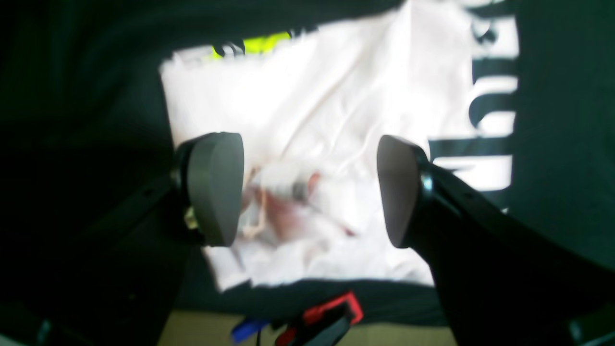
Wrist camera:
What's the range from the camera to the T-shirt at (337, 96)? 22.6 cm.
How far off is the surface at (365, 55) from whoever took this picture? 22.0 cm.
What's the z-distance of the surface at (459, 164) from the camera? 23.2 cm.
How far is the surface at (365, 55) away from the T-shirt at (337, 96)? 4.1 cm.
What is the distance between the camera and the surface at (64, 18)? 23.6 cm.
